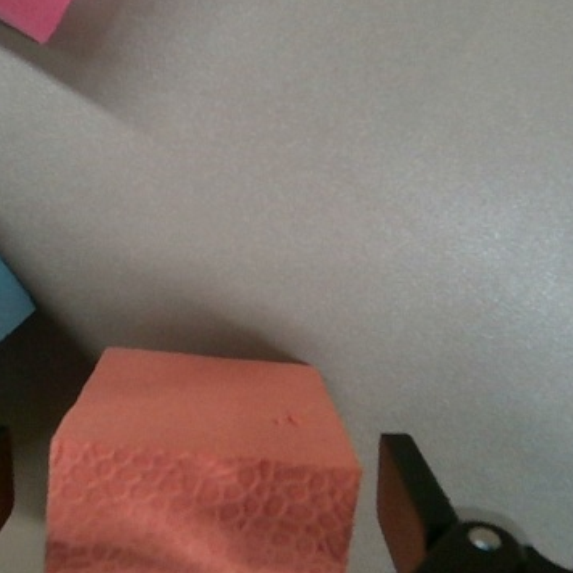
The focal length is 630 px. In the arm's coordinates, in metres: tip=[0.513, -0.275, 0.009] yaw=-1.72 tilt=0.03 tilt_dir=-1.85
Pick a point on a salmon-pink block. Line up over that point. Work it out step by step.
Salmon-pink block: at (203, 488)
Spot straight below the gripper: (196, 464)
Offset right in the image ≈ 0.004 m
Offset up in the image ≈ 0.017 m (as if seen from straight overhead; perspective puts the point's pixel below the landing spot)
Image right, in the arm's axes = (cos(yaw), sin(yaw)) = (cos(-1.72), sin(-1.72)) = (-0.149, -0.989)
Image up, in the arm's axes = (-sin(yaw), cos(yaw)) = (0.989, -0.149)
Move = offset right · image right + offset up · image up = 0.004 · (-0.149, -0.989) + 0.017 · (0.989, -0.149) = (0.016, -0.006) m
Goal = tip + move = (0.513, -0.275) + (0.016, -0.006) = (0.529, -0.281) m
Length of the move = √(0.016² + (-0.006)²) = 0.017 m
Lined up before moving (within 0.02 m)? 0.017 < 0.02, so yes
